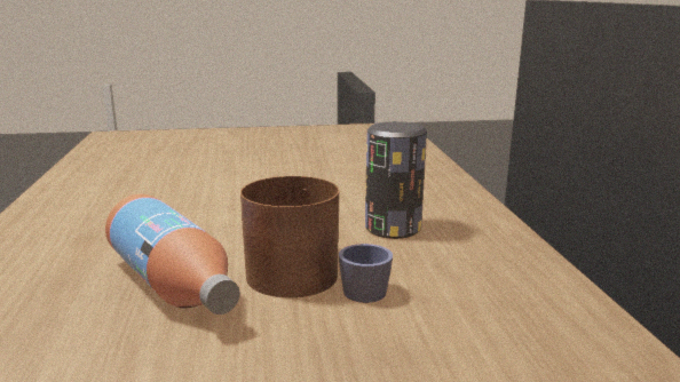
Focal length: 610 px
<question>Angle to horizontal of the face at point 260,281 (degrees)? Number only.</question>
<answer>88</answer>
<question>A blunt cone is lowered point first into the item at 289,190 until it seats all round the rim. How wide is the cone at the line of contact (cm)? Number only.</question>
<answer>9.0</answer>
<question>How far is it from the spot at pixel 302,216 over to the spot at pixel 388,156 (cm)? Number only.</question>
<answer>16.4</answer>
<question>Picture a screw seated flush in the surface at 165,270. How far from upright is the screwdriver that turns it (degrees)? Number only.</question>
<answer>70</answer>
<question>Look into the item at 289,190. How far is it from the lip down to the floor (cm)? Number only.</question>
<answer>8.7</answer>
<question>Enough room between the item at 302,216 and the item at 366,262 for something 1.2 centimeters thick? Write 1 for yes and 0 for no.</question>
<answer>0</answer>
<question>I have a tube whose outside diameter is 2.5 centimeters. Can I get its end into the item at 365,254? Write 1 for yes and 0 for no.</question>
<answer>1</answer>
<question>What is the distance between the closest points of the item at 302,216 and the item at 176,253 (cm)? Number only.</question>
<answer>2.3</answer>
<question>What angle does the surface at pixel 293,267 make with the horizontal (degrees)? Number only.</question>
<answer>89</answer>
